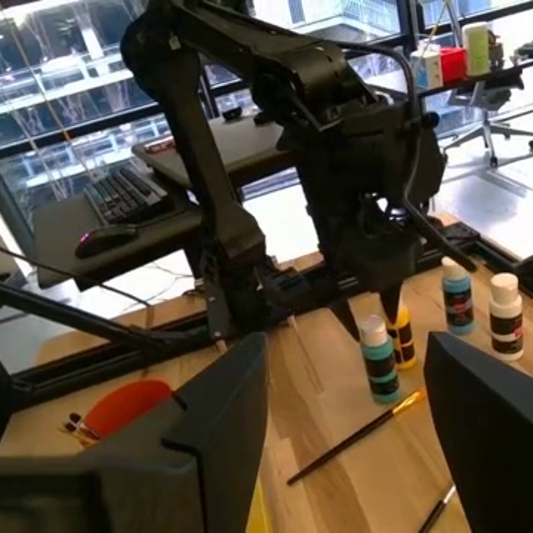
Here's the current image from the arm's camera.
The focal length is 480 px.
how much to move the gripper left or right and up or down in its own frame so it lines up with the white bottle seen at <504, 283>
right 0.195 meters and down 0.139 meters
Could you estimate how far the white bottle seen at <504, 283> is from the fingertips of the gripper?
0.441 meters
